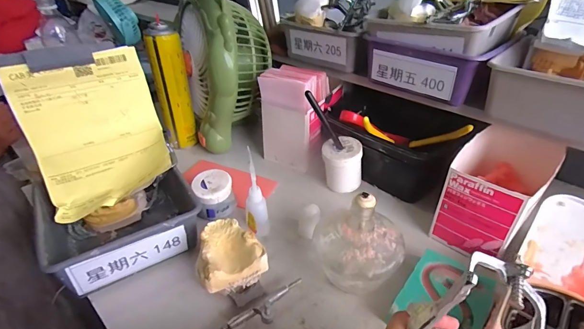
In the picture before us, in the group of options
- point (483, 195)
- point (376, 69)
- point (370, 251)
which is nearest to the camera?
point (370, 251)

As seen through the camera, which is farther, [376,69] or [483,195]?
[376,69]

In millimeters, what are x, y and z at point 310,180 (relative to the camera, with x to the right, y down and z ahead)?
(31, 26, 537)

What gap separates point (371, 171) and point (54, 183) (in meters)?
0.422

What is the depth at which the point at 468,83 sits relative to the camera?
39.8 centimetres

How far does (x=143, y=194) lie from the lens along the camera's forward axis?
46.2 centimetres

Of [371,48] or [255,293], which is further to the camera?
[371,48]

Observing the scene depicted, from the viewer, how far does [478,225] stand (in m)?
0.367

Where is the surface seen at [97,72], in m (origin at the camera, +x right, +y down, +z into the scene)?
(-0.262, -0.124, 0.445)

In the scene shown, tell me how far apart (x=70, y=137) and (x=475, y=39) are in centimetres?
50.9

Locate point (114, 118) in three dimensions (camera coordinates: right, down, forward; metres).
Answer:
(-0.245, -0.063, 0.456)

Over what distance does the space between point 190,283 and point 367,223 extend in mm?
204

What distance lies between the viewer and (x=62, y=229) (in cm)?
40.7

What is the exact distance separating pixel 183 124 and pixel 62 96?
189 mm

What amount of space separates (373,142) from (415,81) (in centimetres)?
9.9

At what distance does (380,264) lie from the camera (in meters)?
0.317

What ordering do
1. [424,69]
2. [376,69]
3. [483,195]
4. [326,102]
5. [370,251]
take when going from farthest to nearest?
[326,102]
[376,69]
[424,69]
[483,195]
[370,251]

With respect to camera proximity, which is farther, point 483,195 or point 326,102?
point 326,102

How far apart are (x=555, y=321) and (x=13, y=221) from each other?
997mm

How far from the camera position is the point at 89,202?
0.403 meters

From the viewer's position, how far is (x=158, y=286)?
1.171ft

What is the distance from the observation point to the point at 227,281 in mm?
324

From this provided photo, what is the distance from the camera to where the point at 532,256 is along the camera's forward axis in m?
0.342
